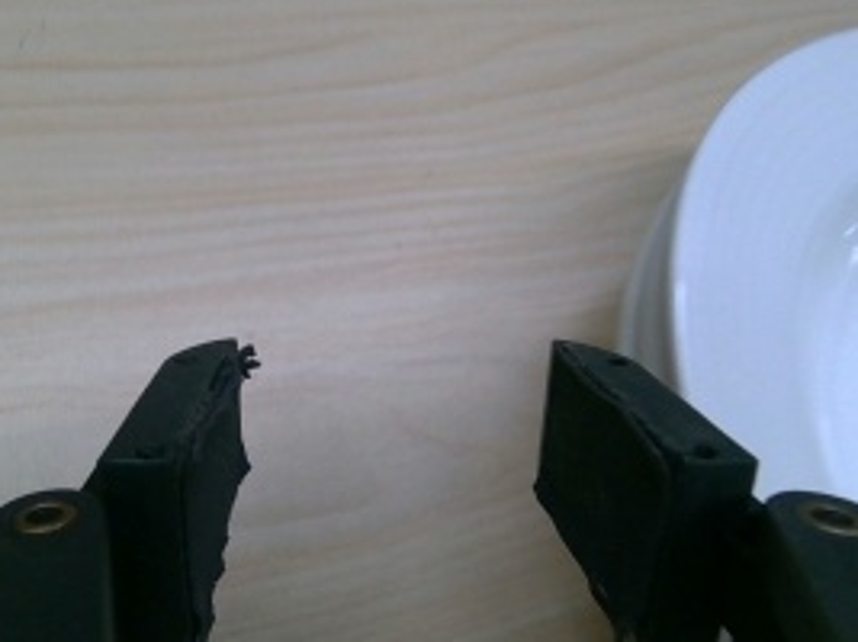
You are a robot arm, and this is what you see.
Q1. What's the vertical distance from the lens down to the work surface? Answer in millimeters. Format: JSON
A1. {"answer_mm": 145}

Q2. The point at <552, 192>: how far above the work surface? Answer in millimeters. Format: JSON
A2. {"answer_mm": 0}

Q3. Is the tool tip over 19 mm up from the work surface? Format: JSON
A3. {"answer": true}

